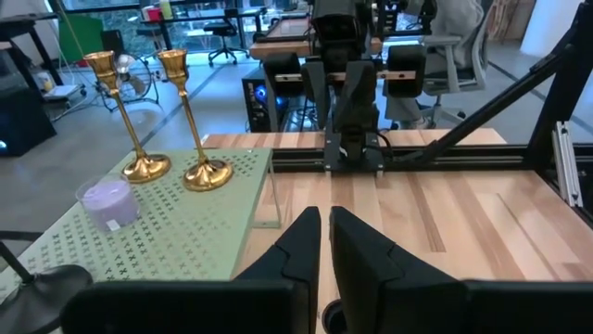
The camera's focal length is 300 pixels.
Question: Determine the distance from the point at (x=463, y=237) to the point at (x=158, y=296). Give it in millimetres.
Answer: Approximately 537 millimetres.

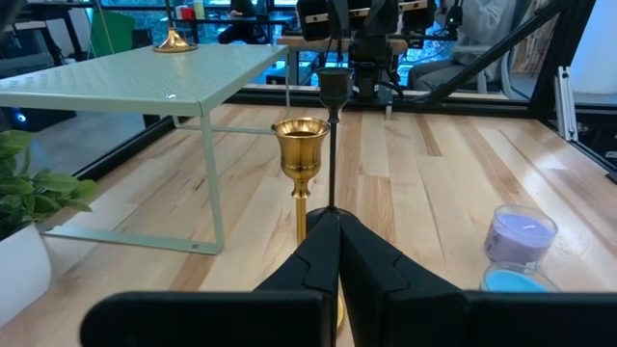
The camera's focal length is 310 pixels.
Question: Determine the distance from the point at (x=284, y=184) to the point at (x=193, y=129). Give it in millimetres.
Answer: Approximately 285 millimetres.

